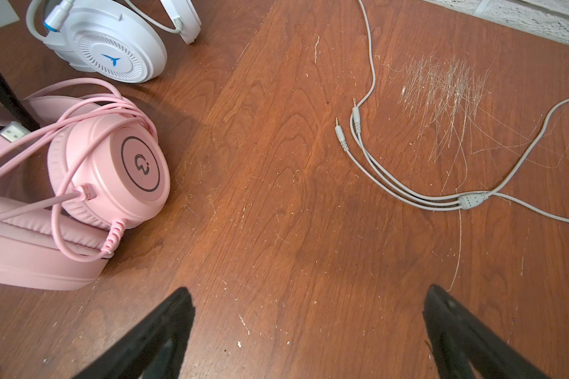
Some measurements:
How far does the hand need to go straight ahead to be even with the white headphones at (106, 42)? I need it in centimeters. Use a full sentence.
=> The approach depth from the fingertips to the white headphones at (106, 42) is about 22.4 cm.
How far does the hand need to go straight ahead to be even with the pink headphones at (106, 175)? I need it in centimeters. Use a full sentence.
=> The approach depth from the fingertips to the pink headphones at (106, 175) is about 10.1 cm.
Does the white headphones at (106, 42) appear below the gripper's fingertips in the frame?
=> No.
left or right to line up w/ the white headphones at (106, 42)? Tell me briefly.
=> The white headphones at (106, 42) lies to the gripper's left.
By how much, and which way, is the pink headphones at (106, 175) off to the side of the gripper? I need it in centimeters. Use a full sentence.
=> I need to move sideways to line up with the pink headphones at (106, 175), and the move is 15.5 cm left.
